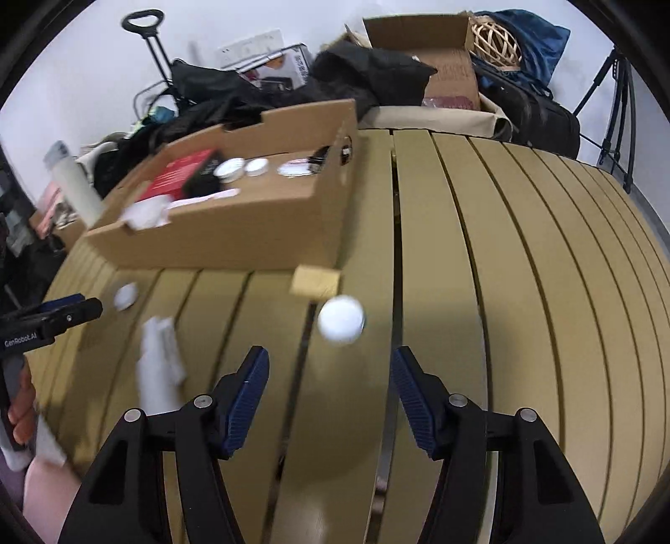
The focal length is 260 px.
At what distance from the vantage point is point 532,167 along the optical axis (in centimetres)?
23.3

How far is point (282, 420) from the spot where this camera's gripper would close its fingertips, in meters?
0.051

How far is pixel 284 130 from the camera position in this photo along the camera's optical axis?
0.935 feet

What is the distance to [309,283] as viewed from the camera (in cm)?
17.2

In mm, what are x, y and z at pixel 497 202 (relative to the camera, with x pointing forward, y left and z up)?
(203, -162, 79)

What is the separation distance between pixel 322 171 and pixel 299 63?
0.708 m

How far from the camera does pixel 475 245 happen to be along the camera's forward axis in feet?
0.588

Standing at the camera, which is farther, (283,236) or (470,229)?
(470,229)

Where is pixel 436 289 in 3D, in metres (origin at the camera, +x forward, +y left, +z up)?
(0.164, -0.071, -0.004)

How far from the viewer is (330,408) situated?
13.3cm

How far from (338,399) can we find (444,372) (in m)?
0.063

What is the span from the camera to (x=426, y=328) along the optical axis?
0.149 metres

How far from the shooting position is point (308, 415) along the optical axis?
0.132m

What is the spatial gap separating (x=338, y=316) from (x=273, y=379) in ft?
0.185

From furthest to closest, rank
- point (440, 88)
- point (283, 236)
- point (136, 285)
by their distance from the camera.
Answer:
1. point (440, 88)
2. point (136, 285)
3. point (283, 236)

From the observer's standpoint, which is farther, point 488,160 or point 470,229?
point 488,160

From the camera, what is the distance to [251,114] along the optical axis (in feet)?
1.445

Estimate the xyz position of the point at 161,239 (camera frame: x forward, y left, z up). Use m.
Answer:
(0.183, 0.144, 0.038)

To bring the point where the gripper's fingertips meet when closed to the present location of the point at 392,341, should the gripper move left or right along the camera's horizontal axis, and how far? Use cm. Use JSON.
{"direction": "right", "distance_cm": 3.7}

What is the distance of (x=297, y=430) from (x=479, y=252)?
17.8cm

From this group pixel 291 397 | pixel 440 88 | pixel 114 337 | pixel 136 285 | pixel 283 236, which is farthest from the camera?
pixel 440 88

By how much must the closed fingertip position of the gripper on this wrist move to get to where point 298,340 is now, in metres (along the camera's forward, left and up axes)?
(0.031, 0.022, 0.001)

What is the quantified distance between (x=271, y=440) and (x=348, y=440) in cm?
4.4

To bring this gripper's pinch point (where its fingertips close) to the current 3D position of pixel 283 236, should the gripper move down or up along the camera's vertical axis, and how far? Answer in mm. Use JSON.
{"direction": "up", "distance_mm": 67}

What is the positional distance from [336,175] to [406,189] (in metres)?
0.087

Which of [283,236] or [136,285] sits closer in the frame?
[283,236]

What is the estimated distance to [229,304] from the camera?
0.185 meters
